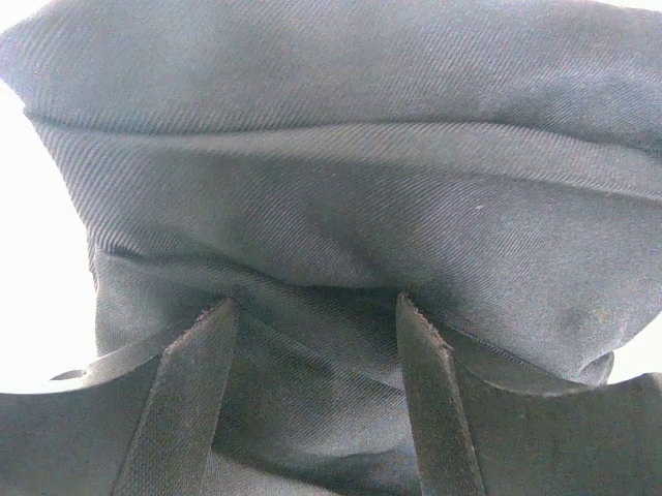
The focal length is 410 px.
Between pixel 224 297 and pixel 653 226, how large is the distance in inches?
5.61

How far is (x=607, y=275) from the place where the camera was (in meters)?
0.14

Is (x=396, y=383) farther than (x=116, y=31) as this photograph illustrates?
Yes

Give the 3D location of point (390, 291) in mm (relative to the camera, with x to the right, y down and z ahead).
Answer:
(20, 14, 139)

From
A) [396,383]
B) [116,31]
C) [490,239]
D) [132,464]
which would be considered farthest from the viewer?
[396,383]

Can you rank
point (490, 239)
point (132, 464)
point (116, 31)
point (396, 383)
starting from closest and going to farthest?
point (132, 464)
point (116, 31)
point (490, 239)
point (396, 383)

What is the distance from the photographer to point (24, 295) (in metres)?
0.15

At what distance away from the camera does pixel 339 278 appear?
13.3cm

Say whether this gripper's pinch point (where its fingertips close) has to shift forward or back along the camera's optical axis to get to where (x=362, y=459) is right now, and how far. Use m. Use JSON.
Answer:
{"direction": "forward", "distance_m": 0.020}

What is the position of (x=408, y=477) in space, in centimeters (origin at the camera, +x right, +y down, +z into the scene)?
(3.4, 9.9, 17.6)

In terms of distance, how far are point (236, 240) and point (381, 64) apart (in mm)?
63

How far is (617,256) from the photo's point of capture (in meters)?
0.14

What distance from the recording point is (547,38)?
0.11m

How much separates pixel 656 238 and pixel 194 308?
15.6 cm

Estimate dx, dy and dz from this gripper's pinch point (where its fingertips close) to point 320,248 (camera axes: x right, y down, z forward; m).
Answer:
(0.003, -0.018, -0.025)

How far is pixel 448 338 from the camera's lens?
99 millimetres

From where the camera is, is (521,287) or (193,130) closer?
(193,130)

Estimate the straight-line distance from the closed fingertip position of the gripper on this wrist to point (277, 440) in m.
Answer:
0.06

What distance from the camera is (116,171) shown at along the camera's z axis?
0.341 ft

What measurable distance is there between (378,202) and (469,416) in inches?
2.44

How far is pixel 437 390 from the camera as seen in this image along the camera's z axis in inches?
3.64

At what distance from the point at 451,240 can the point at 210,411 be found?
0.09m

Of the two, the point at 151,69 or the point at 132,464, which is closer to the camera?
the point at 132,464

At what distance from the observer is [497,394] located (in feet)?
0.20

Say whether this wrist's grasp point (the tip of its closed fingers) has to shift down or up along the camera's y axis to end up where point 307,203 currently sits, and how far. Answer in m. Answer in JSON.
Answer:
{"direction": "up", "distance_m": 0.030}

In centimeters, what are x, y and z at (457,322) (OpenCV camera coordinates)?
(4.3, 2.4, 13.9)

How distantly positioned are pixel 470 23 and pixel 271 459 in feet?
0.53
